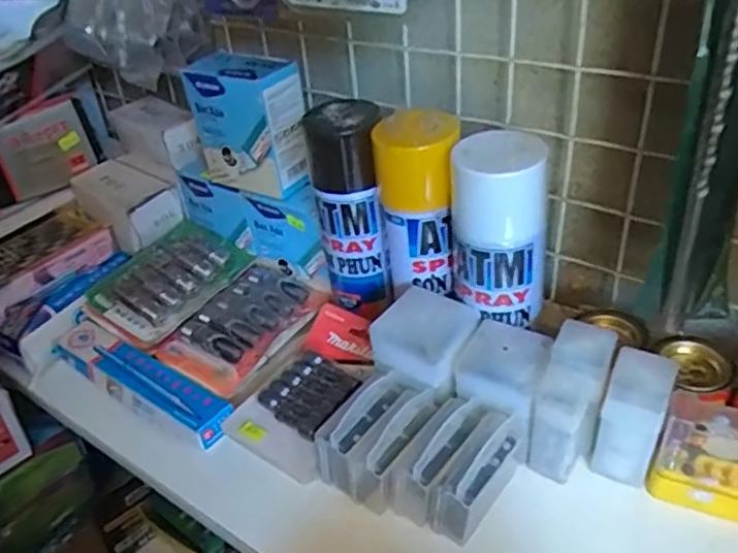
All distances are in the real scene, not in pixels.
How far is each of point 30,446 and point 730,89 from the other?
1.994 feet

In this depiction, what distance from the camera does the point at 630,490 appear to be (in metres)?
0.452

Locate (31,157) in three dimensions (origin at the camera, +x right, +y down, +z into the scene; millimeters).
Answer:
(-351, -124, 685)

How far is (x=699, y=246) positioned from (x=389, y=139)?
210 mm

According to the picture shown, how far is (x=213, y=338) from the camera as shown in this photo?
56.9cm

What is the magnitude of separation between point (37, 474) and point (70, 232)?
0.752 ft

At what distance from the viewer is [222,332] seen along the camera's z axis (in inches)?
22.47

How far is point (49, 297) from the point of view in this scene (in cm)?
63.1

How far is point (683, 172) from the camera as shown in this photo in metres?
0.359

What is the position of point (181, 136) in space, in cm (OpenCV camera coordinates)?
(-19.2, -14.3, 67.5)

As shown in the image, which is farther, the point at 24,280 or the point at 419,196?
the point at 24,280

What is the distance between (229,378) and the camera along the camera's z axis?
0.554m

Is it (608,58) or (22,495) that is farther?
(22,495)

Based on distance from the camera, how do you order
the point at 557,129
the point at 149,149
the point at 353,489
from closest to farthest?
the point at 353,489
the point at 557,129
the point at 149,149

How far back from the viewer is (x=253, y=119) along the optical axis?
55.2cm

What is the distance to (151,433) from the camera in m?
0.524

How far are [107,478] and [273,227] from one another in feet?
1.039

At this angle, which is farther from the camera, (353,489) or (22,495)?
(22,495)

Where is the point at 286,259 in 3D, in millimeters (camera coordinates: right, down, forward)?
(-80, -17, 641)

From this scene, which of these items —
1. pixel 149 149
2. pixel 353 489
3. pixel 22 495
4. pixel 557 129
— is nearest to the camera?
pixel 353 489

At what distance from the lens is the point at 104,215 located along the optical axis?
0.664m

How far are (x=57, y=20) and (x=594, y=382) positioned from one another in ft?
2.009

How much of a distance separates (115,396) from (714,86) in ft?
1.627
